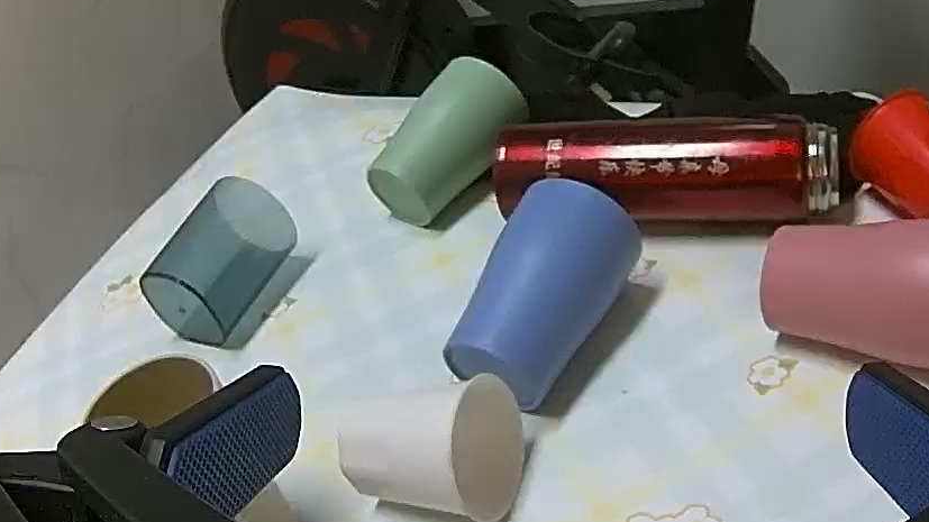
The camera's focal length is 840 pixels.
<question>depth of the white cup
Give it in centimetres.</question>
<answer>32.2</answer>
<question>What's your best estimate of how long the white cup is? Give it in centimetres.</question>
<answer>8.1</answer>
